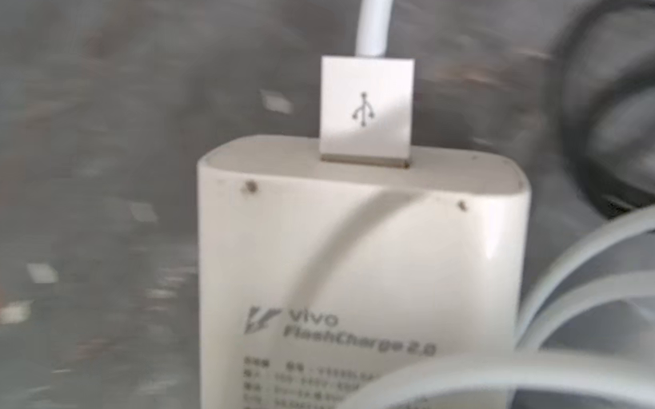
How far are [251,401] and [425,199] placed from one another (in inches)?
1.44

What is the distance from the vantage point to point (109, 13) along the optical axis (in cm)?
11.3

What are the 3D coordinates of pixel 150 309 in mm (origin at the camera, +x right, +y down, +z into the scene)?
(-39, 21, 125)

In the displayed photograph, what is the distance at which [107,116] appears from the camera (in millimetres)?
118

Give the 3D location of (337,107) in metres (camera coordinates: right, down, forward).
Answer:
(0.002, -0.013, 0.076)

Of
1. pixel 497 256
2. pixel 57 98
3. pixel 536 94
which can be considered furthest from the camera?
pixel 57 98

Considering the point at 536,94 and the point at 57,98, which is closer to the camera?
the point at 536,94

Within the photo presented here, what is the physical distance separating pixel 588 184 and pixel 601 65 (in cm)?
1.9

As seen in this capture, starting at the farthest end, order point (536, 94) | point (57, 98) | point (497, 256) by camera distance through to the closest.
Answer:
1. point (57, 98)
2. point (536, 94)
3. point (497, 256)

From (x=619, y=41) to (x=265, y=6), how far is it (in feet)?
0.206

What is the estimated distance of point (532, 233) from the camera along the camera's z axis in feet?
0.306

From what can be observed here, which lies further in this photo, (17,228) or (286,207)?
(17,228)

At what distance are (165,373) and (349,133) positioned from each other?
7.8cm

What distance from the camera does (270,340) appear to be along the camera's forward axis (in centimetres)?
7.5

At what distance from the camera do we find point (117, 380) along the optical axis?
132mm

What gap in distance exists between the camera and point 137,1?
0.361 ft

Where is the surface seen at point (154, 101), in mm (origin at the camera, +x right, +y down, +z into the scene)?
(-36, -21, 113)

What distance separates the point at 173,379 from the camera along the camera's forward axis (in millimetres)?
127

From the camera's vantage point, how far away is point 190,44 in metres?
0.108

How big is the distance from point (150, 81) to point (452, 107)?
6.3cm

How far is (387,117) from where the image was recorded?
0.244 ft

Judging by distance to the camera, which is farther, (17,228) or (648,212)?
(17,228)

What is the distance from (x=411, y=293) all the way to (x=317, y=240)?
0.045 ft
